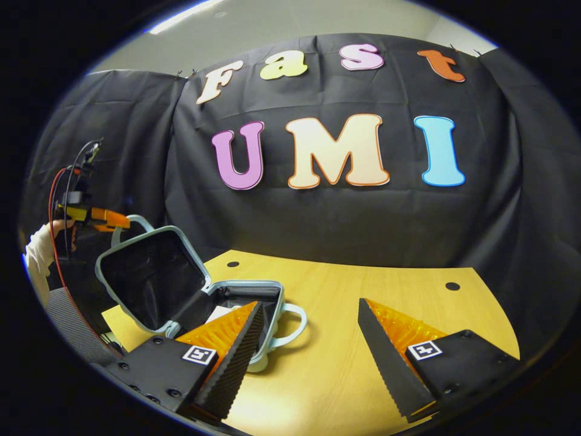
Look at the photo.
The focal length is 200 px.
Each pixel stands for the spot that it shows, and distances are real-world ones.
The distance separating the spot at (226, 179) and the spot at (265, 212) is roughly 26 centimetres.
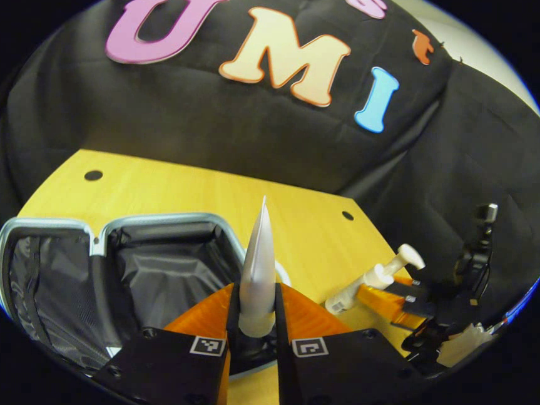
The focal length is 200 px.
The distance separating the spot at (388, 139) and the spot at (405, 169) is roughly 18 centimetres.
